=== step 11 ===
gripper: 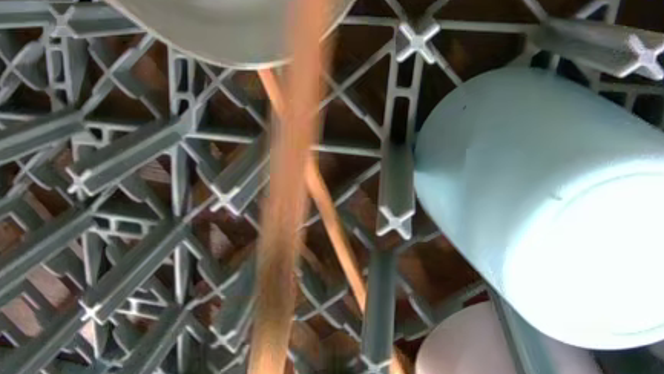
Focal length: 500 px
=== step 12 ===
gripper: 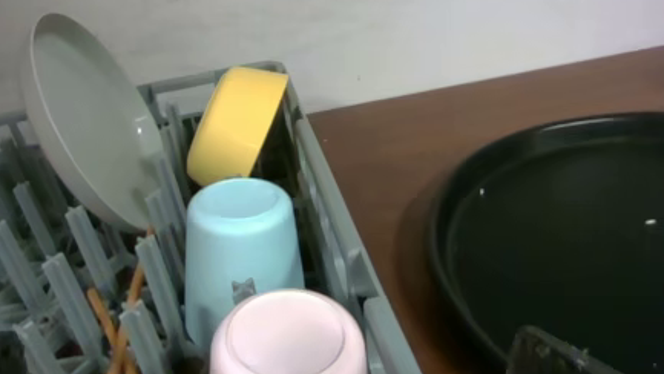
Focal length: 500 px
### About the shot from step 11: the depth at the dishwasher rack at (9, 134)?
0.188 m.

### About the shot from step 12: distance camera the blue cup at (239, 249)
0.245 m.

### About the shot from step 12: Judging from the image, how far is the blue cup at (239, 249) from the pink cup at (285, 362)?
0.083 m.

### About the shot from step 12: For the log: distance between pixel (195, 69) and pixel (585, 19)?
0.469 m.

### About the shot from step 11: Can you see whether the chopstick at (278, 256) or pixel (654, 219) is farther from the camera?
Pixel (654, 219).

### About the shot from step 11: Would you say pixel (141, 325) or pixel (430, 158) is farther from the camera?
Pixel (141, 325).

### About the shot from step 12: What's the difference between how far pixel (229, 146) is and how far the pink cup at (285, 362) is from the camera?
0.176 m.

